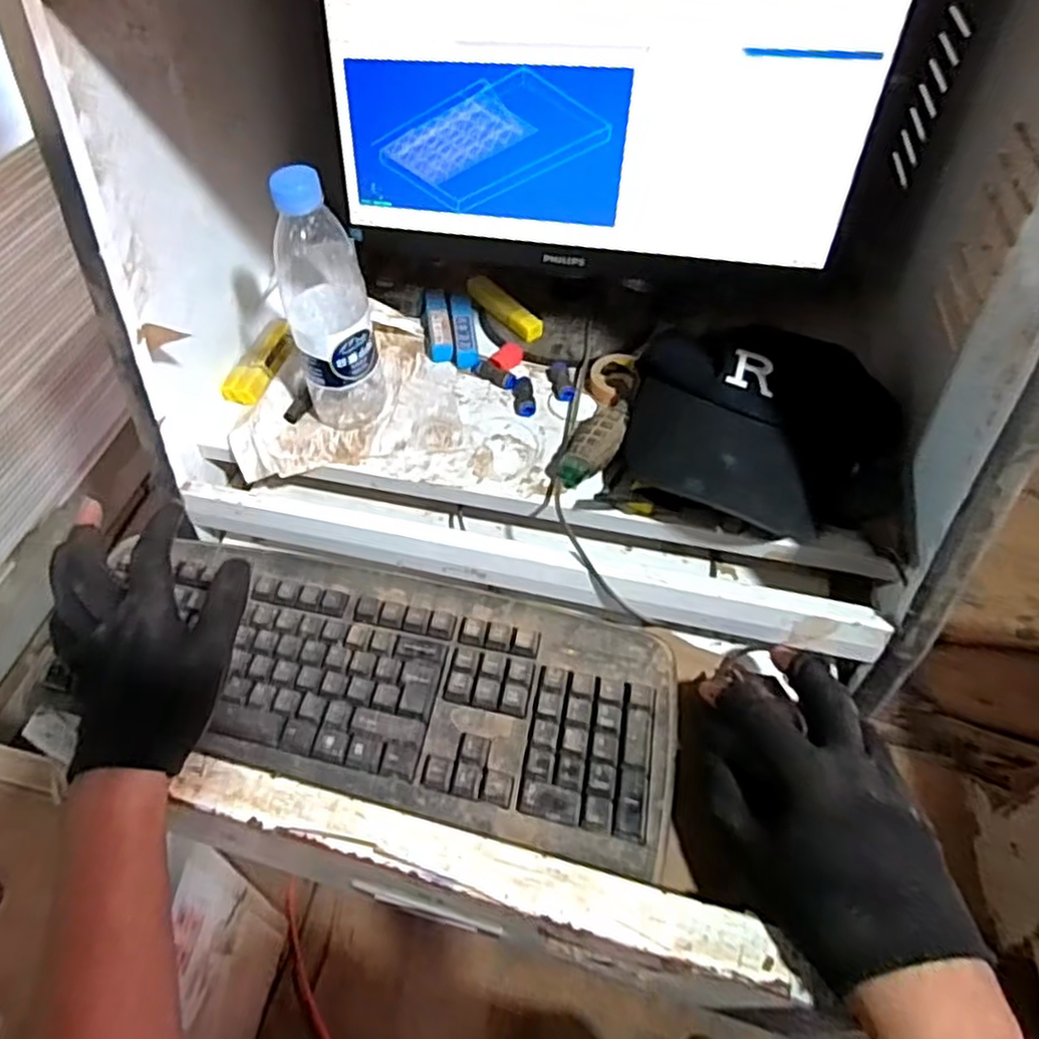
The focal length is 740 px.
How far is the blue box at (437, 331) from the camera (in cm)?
70.8
